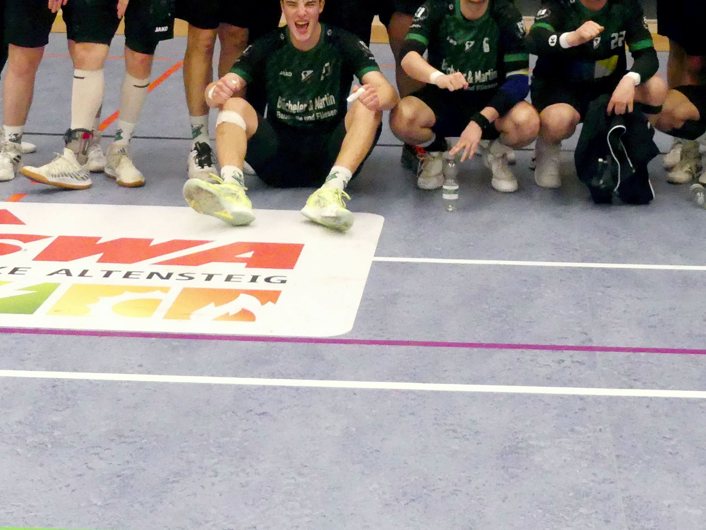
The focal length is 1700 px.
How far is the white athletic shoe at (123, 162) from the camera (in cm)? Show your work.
Edges: (111, 142), (135, 187)
True span across the line of sight ≈ 21.9 cm
Apparent span = √((135 - 111)² + (187 - 142)²) = 51 px
Depth = focal length × true span / apparent span = 1700 × 21.9 / 51 = 730.0 cm
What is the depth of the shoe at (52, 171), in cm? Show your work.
Edges: (21, 168), (91, 182)
True span across the line of sight ≈ 29.8 cm
Apparent span = √((91 - 21)² + (182 - 168)²) = 71 px
Depth = focal length × true span / apparent span = 1700 × 29.8 / 71 = 713.5 cm
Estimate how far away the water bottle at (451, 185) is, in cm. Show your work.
Edges: (450, 154), (450, 211)
True span across the line of sight ≈ 23.2 cm
Apparent span = 211 - 154 = 57 px
Depth = focal length × true span / apparent span = 1700 × 23.2 / 57 = 691.9 cm
